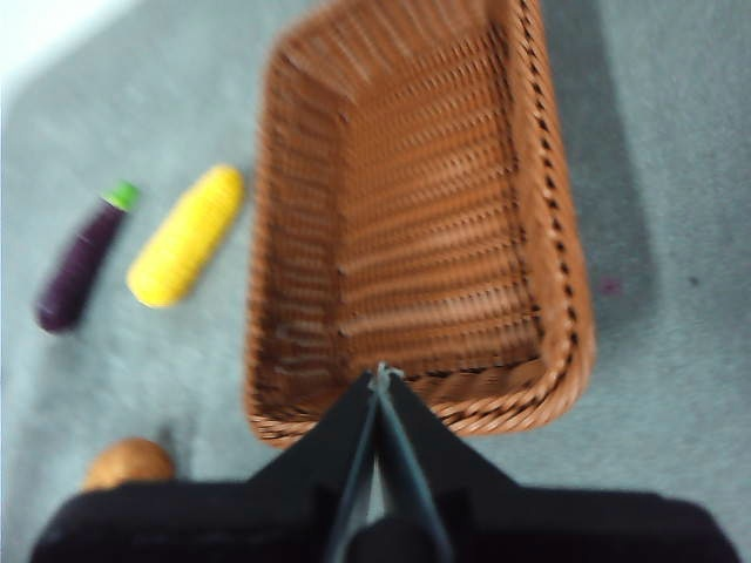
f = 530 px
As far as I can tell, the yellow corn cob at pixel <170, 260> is 0.43 metres from the camera.
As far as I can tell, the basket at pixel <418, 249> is 0.32 metres from the camera.
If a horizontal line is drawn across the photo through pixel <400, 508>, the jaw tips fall above it.
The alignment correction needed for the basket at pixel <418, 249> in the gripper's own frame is 0.02 metres to the right and 0.03 metres down.
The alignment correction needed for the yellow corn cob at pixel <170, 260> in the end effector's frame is 0.18 metres to the left and 0.07 metres down.
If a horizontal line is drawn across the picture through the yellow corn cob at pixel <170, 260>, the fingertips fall below it.
